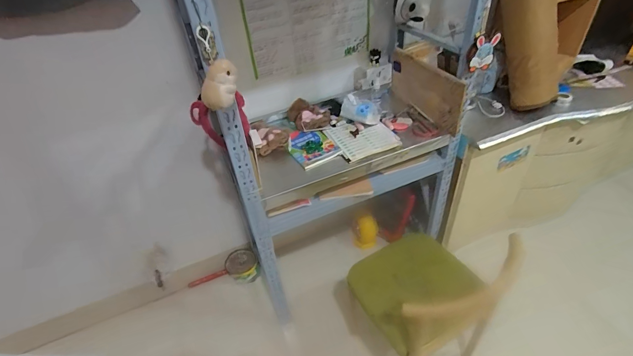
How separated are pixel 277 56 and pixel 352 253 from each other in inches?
41.51

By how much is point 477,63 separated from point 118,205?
1.423 m

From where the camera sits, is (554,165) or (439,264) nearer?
(439,264)

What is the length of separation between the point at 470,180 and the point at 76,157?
154.1 cm

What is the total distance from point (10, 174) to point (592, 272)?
102.42 inches

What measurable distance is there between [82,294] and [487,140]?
5.757ft

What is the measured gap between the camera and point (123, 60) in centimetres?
106.6

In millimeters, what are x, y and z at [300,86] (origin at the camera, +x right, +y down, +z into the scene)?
(-60, -350, 1297)

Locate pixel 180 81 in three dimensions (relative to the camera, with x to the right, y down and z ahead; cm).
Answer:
(-45.6, -32.3, 113.6)

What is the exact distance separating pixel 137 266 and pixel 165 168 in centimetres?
49.9

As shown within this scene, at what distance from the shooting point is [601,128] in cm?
138.5

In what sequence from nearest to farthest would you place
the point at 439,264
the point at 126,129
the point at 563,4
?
the point at 439,264 < the point at 126,129 < the point at 563,4

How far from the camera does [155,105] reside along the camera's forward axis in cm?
119.1

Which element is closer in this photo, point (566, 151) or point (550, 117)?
point (550, 117)

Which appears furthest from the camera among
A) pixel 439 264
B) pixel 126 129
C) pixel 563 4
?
pixel 563 4

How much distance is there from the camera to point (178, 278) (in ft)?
5.485

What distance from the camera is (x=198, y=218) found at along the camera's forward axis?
1.504 m

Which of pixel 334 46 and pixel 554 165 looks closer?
pixel 334 46

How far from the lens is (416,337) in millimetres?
956

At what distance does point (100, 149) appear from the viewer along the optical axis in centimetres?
126.1

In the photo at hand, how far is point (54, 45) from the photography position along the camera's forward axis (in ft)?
3.158

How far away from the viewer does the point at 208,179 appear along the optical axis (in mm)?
1424

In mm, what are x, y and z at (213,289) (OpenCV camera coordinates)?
(-504, 547, 1671)
